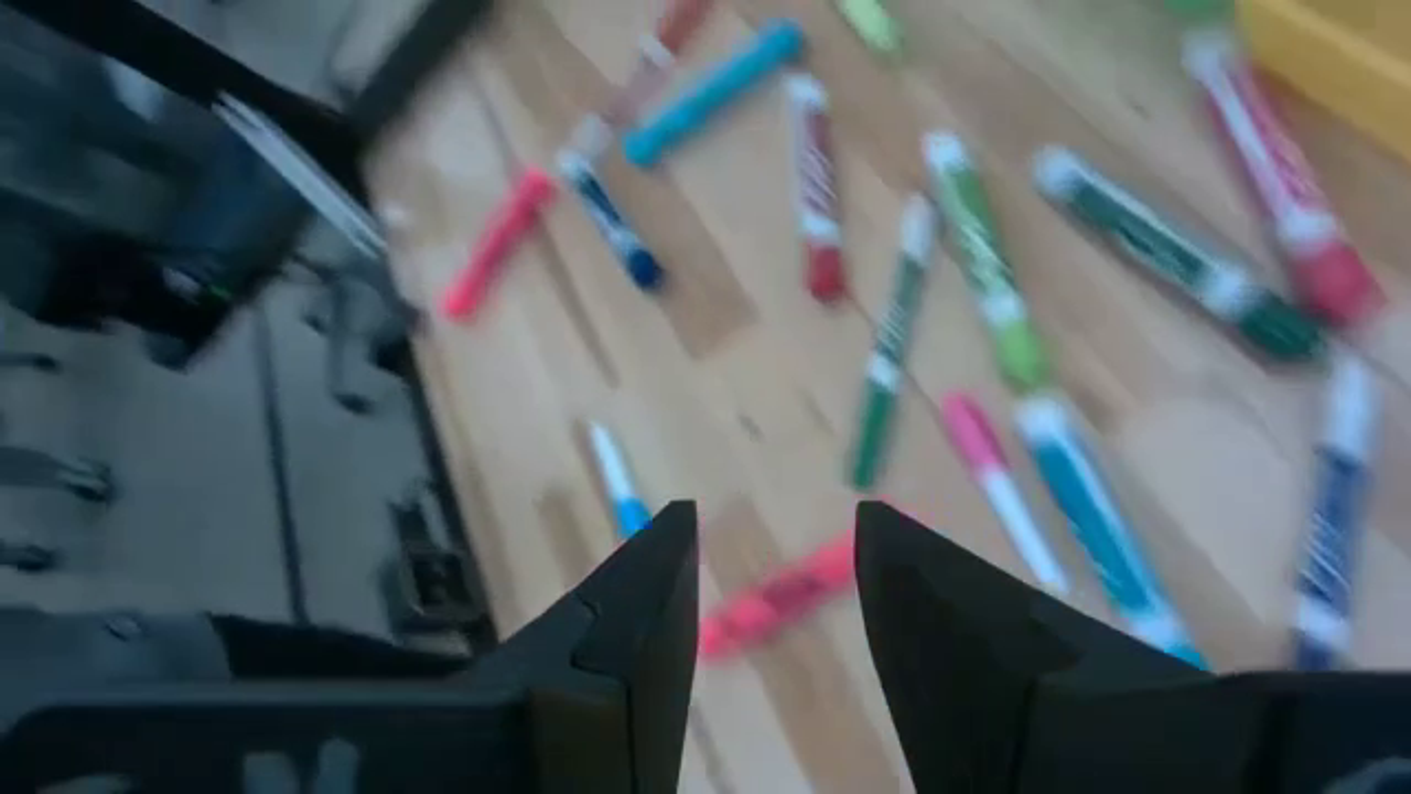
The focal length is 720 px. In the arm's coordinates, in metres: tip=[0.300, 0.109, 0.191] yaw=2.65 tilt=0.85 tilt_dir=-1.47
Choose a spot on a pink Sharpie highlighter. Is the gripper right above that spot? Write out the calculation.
Pink Sharpie highlighter: at (777, 603)
Where the gripper would land: (1023, 592)
Gap right in the picture: about -0.097 m
Gap up in the picture: about -0.002 m
Picture right, in the arm's axes = (cos(yaw), sin(yaw)) = (cos(2.65), sin(2.65)) = (-0.882, 0.472)
Picture up, in the arm's axes = (-sin(yaw), cos(yaw)) = (-0.472, -0.882)
Move = gap right * picture right + gap up * picture up = -0.097 * (-0.882, 0.472) + (-0.002) * (-0.472, -0.882) = (0.086, -0.044) m
Goal = tip + move = (0.300, 0.109) + (0.086, -0.044) = (0.386, 0.065) m
Length of the move = sqrt(0.086^2 + (-0.044)^2) = 0.097 m
Lined up (within 0.02 m)? 0.097 >= 0.02, so no
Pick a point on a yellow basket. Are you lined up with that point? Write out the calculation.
Yellow basket: at (1330, 43)
Where the gripper would land: (1023, 592)
Gap right in the picture: about 0.115 m
Gap up in the picture: about 0.152 m
Picture right, in the arm's axes = (cos(yaw), sin(yaw)) = (cos(2.65), sin(2.65)) = (-0.882, 0.472)
Picture up, in the arm's axes = (-sin(yaw), cos(yaw)) = (-0.472, -0.882)
Move = gap right * picture right + gap up * picture up = 0.115 * (-0.882, 0.472) + 0.152 * (-0.472, -0.882) = (-0.173, -0.080) m
Goal = tip + move = (0.300, 0.109) + (-0.173, -0.080) = (0.127, 0.029) m
Length of the move = sqrt((-0.173)^2 + (-0.080)^2) = 0.191 m
Lined up (within 0.02 m)? 0.191 >= 0.02, so no
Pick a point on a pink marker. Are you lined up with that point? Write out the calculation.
Pink marker: at (516, 212)
Where the gripper would land: (1023, 592)
Gap right in the picture: about -0.281 m
Gap up in the picture: about 0.252 m
Picture right, in the arm's axes = (cos(yaw), sin(yaw)) = (cos(2.65), sin(2.65)) = (-0.882, 0.472)
Picture up, in the arm's axes = (-sin(yaw), cos(yaw)) = (-0.472, -0.882)
Move = gap right * picture right + gap up * picture up = -0.281 * (-0.882, 0.472) + 0.252 * (-0.472, -0.882) = (0.129, -0.355) m
Goal = tip + move = (0.300, 0.109) + (0.129, -0.355) = (0.429, -0.246) m
Length of the move = sqrt(0.129^2 + (-0.355)^2) = 0.378 m
Lined up (within 0.02 m)? 0.378 >= 0.02, so no
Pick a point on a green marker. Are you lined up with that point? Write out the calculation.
Green marker: at (962, 197)
Where the gripper would land: (1023, 592)
Gap right in the picture: about -0.001 m
Gap up in the picture: about 0.163 m
Picture right, in the arm's axes = (cos(yaw), sin(yaw)) = (cos(2.65), sin(2.65)) = (-0.882, 0.472)
Picture up, in the arm's axes = (-sin(yaw), cos(yaw)) = (-0.472, -0.882)
Move = gap right * picture right + gap up * picture up = -0.001 * (-0.882, 0.472) + 0.163 * (-0.472, -0.882) = (-0.076, -0.144) m
Goal = tip + move = (0.300, 0.109) + (-0.076, -0.144) = (0.224, -0.035) m
Length of the move = sqrt((-0.076)^2 + (-0.144)^2) = 0.163 m
Lined up (within 0.02 m)? 0.163 >= 0.02, so no
